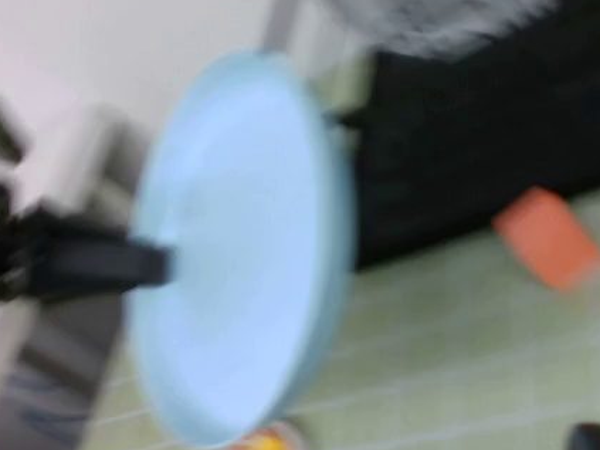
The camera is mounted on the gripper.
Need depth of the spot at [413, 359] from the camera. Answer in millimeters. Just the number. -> 524
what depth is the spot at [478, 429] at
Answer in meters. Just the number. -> 0.468
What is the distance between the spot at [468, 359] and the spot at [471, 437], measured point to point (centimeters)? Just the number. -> 4.8
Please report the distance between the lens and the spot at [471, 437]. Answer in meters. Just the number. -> 0.468
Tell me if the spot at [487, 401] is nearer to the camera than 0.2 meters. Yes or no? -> no
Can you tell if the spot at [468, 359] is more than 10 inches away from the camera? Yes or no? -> yes
